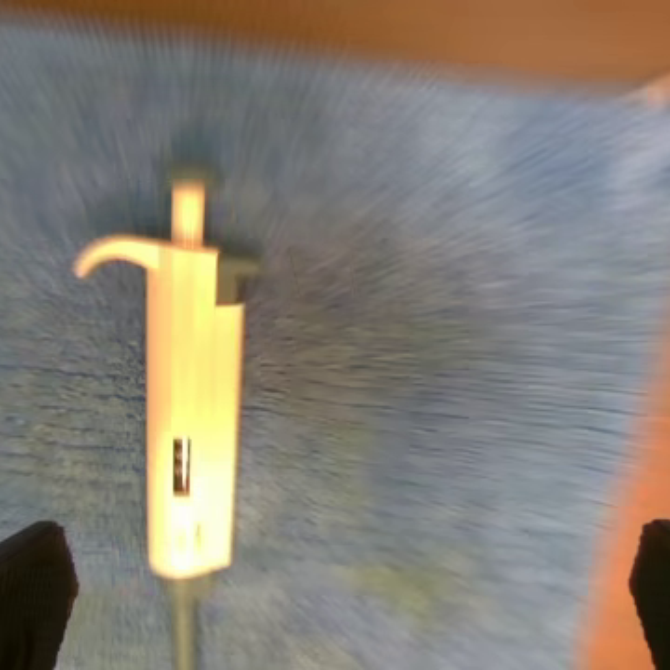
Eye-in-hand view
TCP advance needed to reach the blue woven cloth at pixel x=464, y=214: 14 centimeters
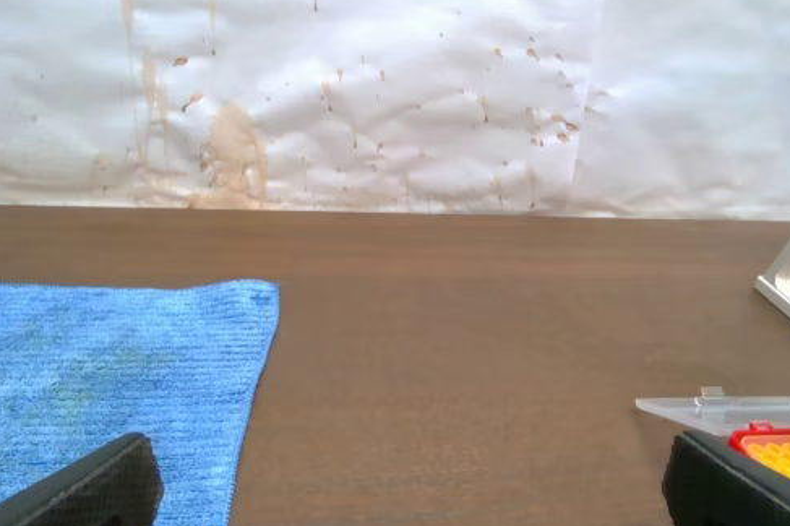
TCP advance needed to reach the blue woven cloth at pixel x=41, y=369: 20 centimeters
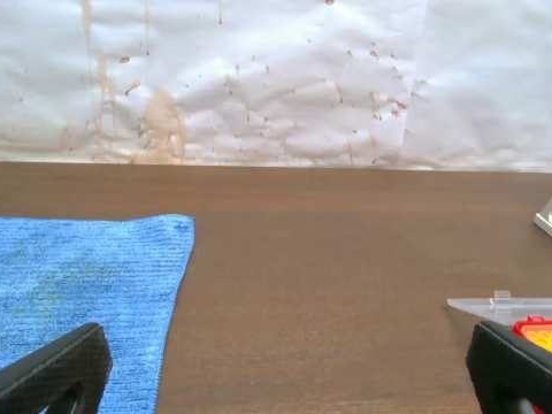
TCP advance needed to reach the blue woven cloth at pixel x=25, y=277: 20 centimeters
